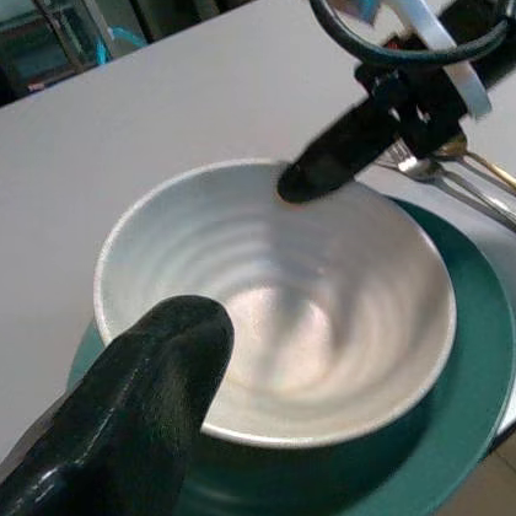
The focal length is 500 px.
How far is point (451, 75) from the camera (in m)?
0.210
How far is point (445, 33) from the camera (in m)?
0.202
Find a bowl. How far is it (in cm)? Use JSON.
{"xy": [333, 285], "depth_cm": 27.9}
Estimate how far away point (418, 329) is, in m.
0.240
